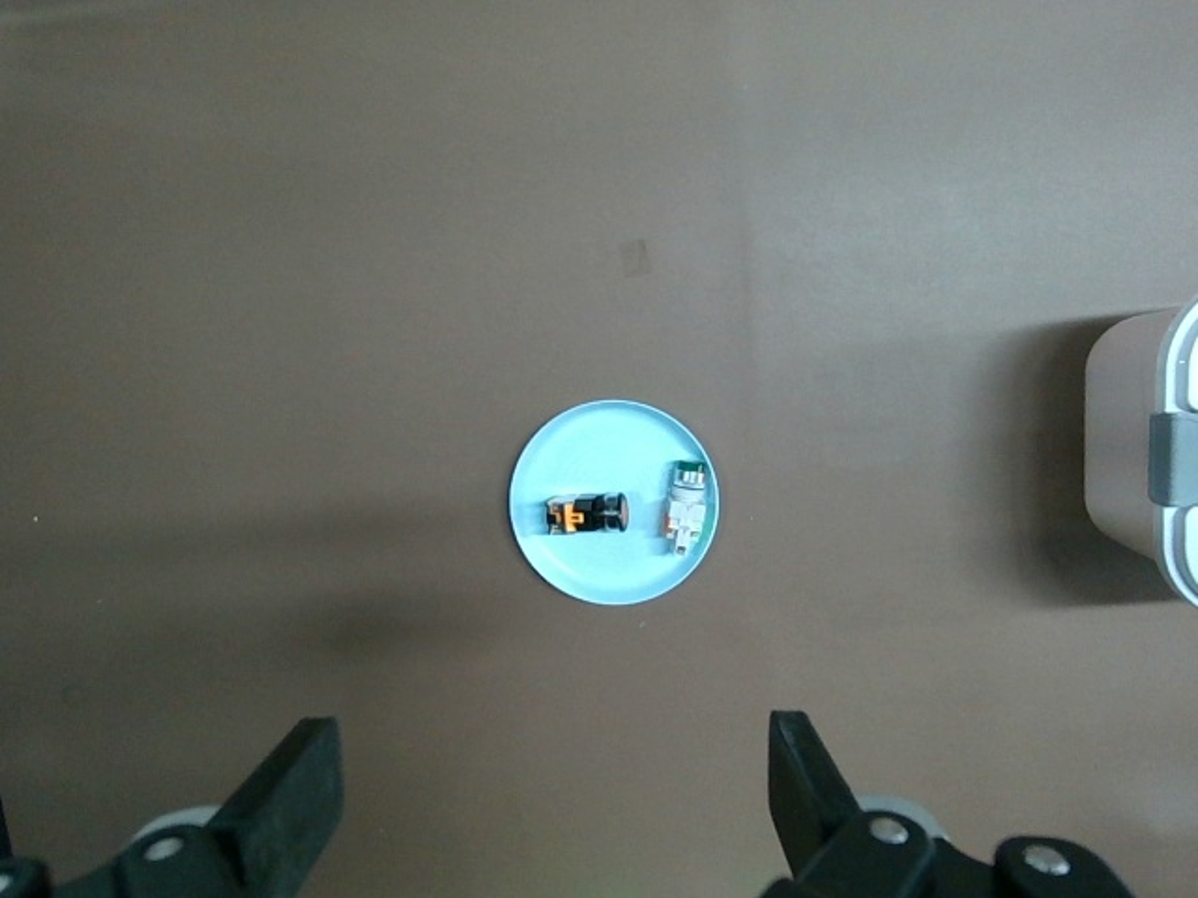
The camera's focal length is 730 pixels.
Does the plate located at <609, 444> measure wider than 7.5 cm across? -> yes
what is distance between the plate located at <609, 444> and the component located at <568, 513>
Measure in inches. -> 2.9
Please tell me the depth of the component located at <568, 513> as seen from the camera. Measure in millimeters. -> 625
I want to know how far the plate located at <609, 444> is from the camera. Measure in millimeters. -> 650
